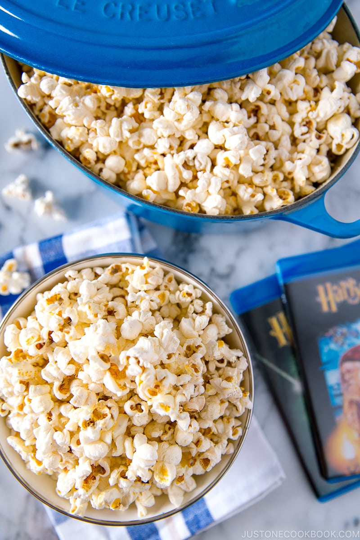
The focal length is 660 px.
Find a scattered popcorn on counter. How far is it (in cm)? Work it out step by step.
Location: (21, 141)
Edge pixels: (5, 143), (37, 140)
Size in the image = sqrt((37 - 5)^2 + (143 - 140)^2) = 32 px
True size: about 2.7 cm
Depth = focal length * true size / size in the image = 660 * 2.7 / 32 = 55.7 cm
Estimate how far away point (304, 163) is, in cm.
48.6
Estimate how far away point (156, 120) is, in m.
0.477
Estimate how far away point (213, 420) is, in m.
0.460
